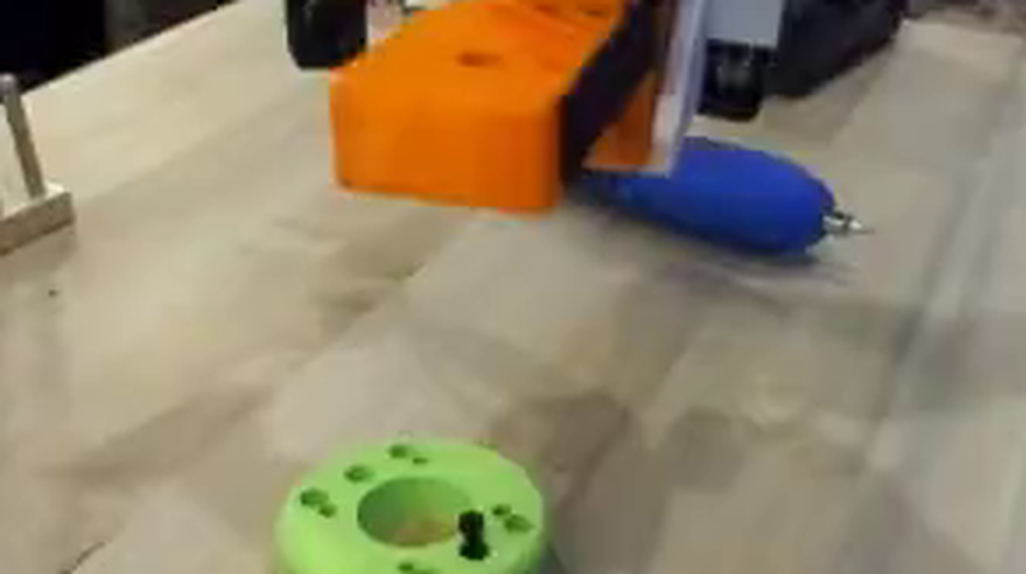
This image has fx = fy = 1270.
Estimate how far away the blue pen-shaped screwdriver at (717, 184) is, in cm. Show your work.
True size ~ 4.6 cm
Opposite edges: (701, 239), (730, 145)
Size in pixels = sqrt((730 - 701)**2 + (239 - 145)**2) = 98 px
Distance = focal length * true size / size in pixels = 1270 * 4.6 / 98 = 59.6 cm
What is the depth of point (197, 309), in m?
0.559
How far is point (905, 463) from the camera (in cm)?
48.4
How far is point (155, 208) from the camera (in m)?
0.639
